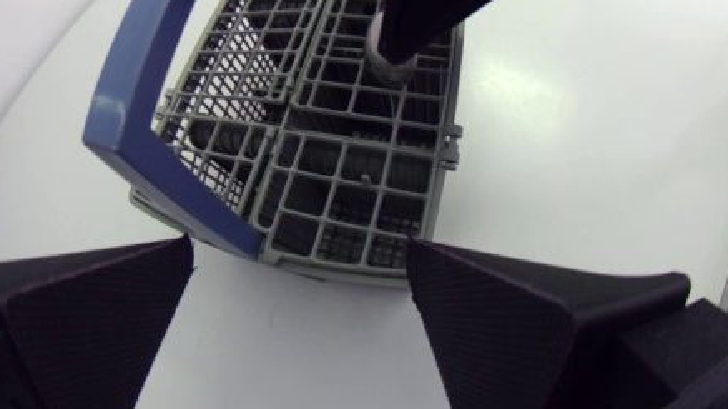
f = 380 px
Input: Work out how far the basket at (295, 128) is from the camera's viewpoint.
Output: approximately 16.9cm
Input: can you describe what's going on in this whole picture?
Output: a grey plastic basket with grid-like openings and a blue handle sits on a plain white surface. two dark, ridged gripper fingers reach in from the bottom corners, and a dark object with a pale rounded tip comes in over the basket from the top.
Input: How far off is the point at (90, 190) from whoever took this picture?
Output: approximately 32.0cm
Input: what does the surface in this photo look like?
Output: it's a plain, smooth white surface with a bit of light reflecting off it.
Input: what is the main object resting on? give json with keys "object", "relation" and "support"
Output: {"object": "grey plastic basket", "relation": "on", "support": "white surface"}
